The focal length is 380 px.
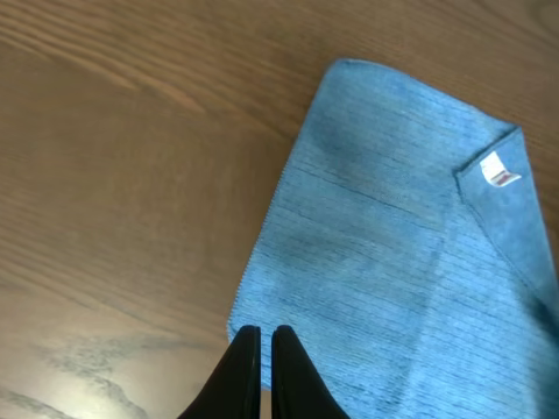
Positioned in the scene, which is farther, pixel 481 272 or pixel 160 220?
pixel 481 272

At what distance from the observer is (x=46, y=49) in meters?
0.32

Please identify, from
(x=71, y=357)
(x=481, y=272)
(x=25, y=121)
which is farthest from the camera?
(x=481, y=272)

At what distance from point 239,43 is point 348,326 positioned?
0.27m

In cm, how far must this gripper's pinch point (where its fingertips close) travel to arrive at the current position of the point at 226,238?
21.8

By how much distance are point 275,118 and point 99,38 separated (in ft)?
0.56

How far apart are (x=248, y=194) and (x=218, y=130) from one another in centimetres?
6.3

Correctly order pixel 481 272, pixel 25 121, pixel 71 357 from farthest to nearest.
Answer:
pixel 481 272, pixel 25 121, pixel 71 357

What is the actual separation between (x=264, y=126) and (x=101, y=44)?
0.16 meters

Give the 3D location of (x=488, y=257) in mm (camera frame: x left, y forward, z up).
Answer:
(-190, 350, -44)

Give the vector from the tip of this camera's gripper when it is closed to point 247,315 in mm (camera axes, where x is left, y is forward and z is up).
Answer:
(21, 204, -51)

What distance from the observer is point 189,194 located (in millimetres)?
311

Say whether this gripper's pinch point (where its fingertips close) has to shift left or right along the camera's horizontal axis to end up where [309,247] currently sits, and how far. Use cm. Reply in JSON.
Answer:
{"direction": "right", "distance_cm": 3.0}

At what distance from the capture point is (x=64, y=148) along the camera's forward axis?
300 millimetres

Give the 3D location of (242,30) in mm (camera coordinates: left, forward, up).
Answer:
(35, 353, 168)

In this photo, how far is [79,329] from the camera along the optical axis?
10.81 inches

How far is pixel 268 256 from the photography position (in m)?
0.31

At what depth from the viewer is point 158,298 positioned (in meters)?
0.29

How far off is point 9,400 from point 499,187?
44.1 centimetres

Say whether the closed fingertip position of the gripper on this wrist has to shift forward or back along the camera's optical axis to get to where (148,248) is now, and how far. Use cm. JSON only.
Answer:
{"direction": "forward", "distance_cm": 20.1}

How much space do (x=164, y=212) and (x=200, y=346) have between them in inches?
4.31

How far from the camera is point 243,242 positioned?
12.27 inches

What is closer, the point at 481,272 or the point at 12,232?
the point at 12,232

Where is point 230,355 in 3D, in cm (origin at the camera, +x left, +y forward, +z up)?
(1.0, 7.4, -2.9)

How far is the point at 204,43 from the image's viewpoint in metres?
0.34

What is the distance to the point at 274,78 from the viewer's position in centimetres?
34.8

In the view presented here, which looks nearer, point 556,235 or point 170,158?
point 170,158
